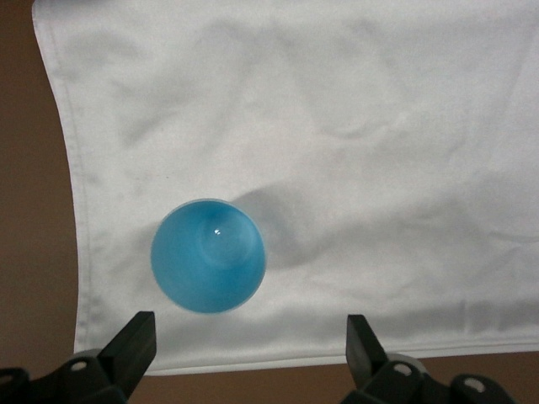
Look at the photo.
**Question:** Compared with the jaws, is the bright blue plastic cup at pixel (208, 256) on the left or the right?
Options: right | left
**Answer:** left

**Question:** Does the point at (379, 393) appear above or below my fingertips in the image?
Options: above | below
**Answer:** below

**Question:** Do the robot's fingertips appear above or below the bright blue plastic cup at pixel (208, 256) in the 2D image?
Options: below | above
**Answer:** below

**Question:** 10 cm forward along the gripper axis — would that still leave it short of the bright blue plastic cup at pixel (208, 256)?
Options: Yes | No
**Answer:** Yes

